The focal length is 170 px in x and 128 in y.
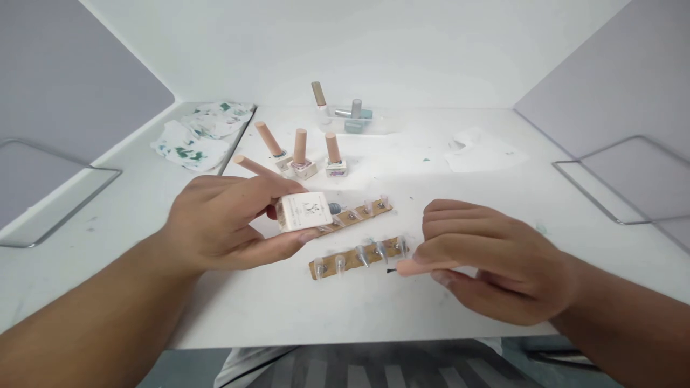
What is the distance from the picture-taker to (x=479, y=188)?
0.259 m

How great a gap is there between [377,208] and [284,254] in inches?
5.79

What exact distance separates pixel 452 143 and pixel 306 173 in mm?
278

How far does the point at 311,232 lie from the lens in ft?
0.349

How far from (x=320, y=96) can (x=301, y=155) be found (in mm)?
176

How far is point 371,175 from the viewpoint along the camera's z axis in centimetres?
27.1

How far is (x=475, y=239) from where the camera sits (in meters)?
0.093

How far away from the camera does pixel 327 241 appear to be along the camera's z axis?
207mm

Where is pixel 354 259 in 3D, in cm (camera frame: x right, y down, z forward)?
(0.7, 9.8, 18.8)

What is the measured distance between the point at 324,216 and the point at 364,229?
0.121m

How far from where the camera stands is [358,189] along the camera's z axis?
0.253 meters

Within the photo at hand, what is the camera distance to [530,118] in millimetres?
353

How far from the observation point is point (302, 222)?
0.102m

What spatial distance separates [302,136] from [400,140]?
0.200 metres

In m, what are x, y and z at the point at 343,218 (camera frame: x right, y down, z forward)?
(-0.007, 0.043, 0.216)

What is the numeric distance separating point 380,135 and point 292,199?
28.5cm

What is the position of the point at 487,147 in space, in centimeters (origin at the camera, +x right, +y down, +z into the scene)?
(25.3, -10.9, 31.1)

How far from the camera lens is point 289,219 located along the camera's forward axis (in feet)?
0.331
